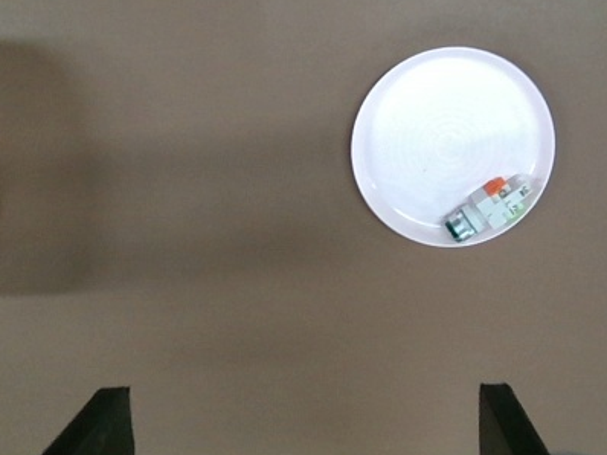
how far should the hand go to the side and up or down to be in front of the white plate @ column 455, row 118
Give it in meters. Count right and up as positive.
[+0.116, +0.073]
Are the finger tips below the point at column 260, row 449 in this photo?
no
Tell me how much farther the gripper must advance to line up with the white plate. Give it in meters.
0.393
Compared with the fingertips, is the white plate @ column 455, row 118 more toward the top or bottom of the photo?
top
